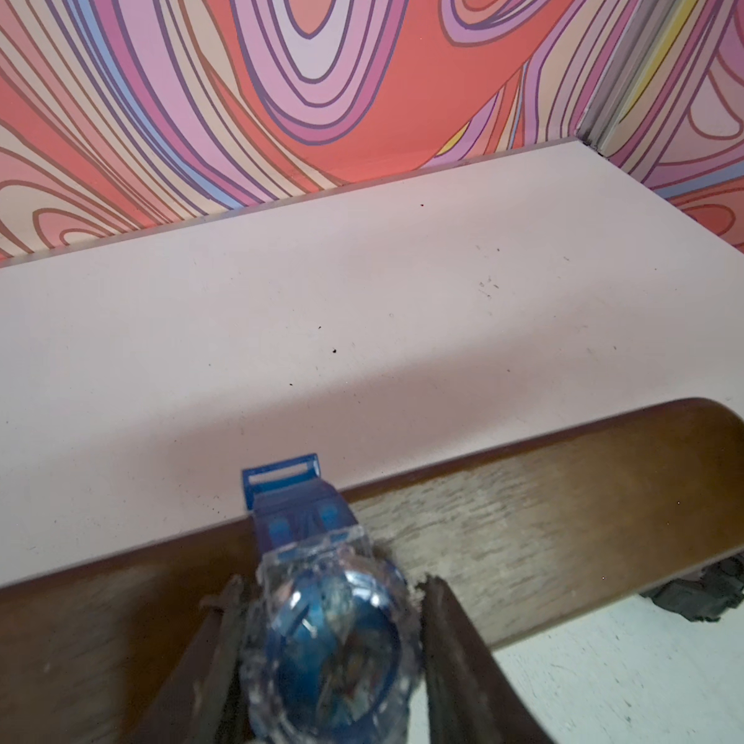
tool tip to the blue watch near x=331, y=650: 1.6 cm
